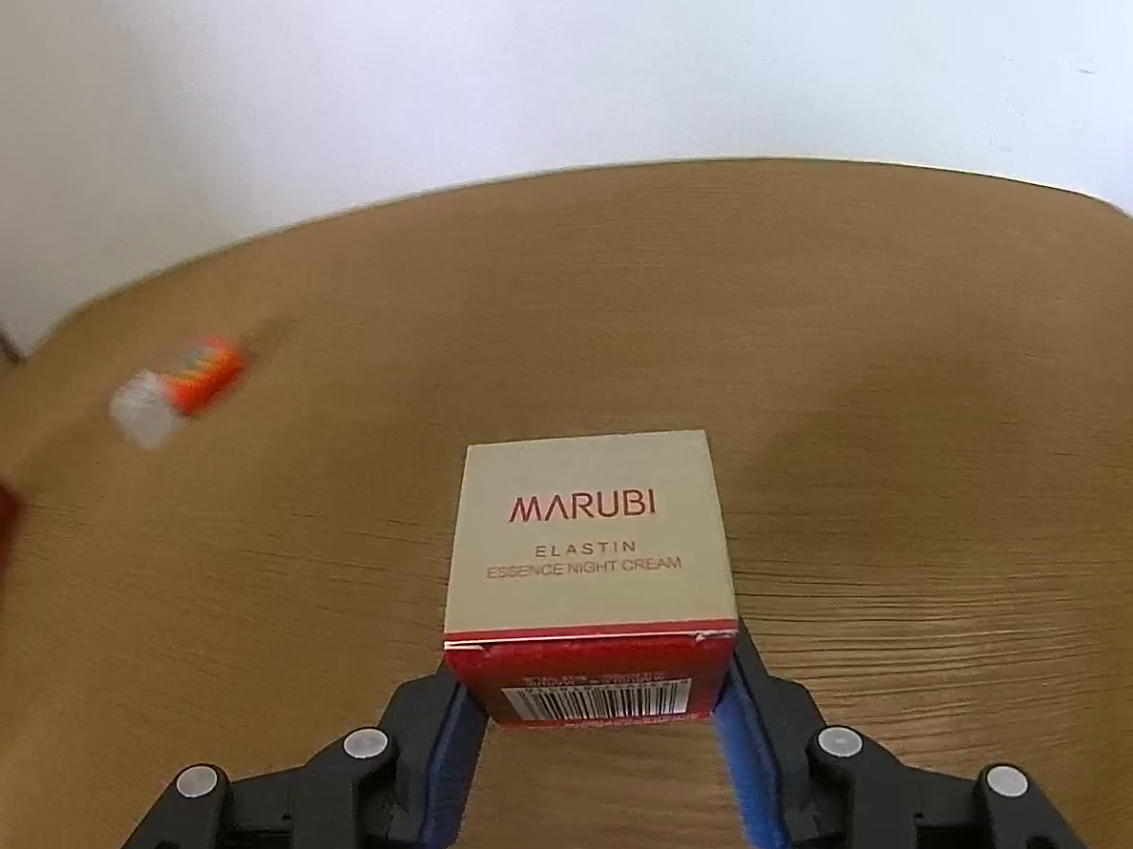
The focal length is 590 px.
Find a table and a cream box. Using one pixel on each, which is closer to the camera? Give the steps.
Table: pixel (939, 425), depth ≈ 17.0 cm
Cream box: pixel (593, 545), depth ≈ 9.6 cm
Comparison: 9.6 < 17.0
Answer: cream box
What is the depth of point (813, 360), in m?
0.196
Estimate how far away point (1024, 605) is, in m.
0.130
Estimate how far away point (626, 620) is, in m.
0.086
